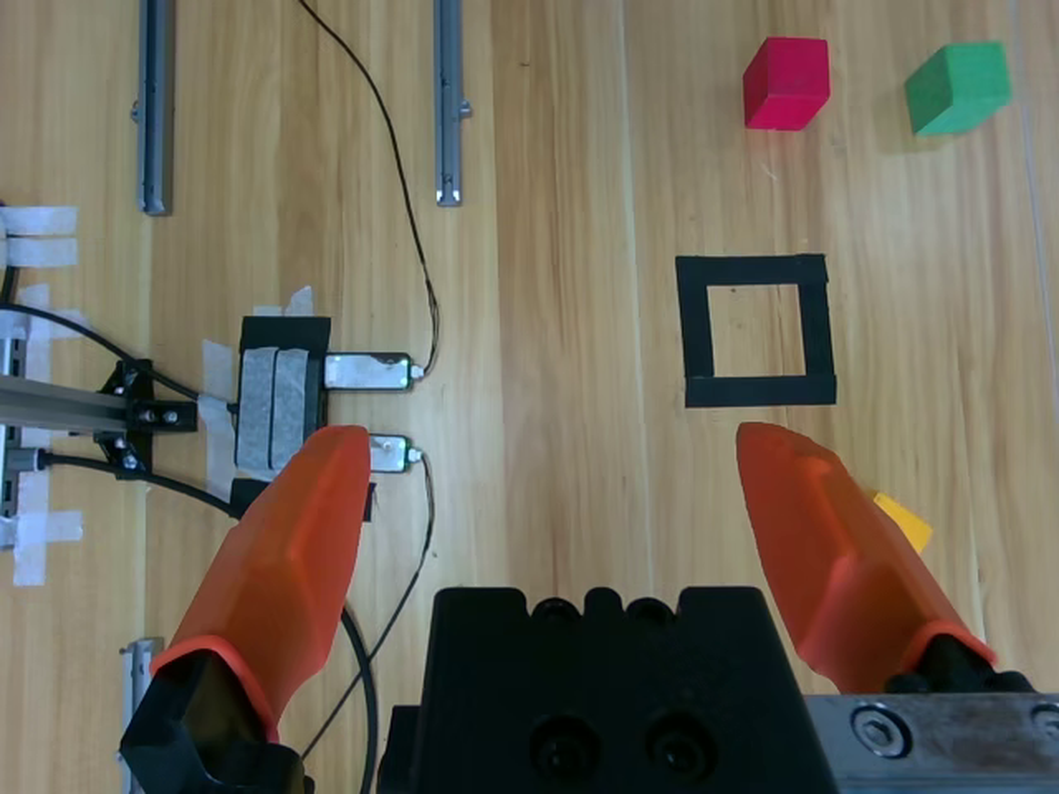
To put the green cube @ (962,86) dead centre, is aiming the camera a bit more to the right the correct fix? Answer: Yes.
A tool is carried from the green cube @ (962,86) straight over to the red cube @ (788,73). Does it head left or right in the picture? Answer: Left.
